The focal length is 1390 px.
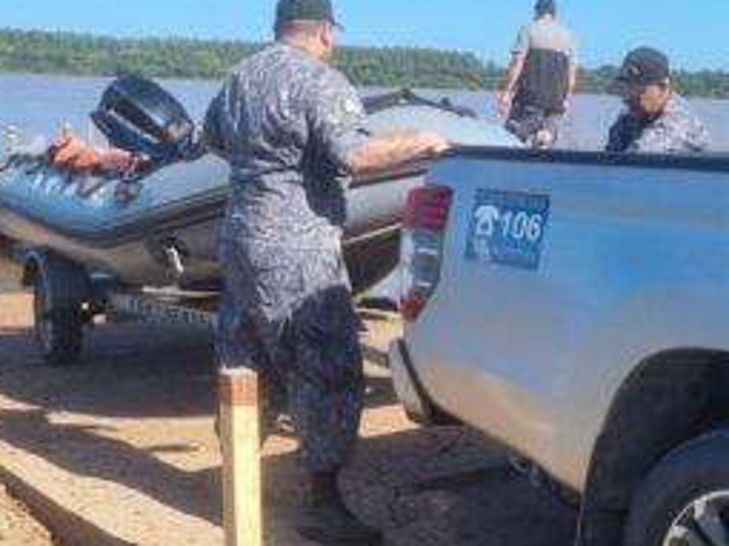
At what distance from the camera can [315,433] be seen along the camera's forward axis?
5.14 meters

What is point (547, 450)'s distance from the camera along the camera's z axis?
3.95 metres

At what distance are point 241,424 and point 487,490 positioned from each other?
1.76m

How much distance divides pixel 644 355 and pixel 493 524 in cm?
198

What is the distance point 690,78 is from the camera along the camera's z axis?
6389 cm

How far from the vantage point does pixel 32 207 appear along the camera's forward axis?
8878mm

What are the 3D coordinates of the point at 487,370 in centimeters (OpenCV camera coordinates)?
(37, 29, 414)

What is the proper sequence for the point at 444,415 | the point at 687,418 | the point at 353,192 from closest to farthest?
the point at 687,418 → the point at 444,415 → the point at 353,192

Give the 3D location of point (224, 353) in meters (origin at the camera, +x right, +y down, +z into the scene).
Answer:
(-0.54, 0.31, 5.39)

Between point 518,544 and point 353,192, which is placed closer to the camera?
point 518,544

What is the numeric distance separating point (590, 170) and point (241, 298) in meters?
1.81

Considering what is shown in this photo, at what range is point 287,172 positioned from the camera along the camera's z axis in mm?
5101

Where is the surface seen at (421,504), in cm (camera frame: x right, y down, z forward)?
(23, 93, 558)

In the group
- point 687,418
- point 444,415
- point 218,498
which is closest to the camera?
point 687,418

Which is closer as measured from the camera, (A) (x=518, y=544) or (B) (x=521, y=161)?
(B) (x=521, y=161)

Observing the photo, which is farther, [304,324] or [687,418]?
[304,324]

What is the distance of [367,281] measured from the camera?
776 cm

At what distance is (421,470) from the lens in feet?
19.8

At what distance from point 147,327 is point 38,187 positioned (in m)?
1.75

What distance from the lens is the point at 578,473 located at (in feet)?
12.6

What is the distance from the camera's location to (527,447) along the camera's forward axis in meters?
4.07

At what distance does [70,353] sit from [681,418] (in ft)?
18.3

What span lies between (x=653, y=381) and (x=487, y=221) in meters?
0.77
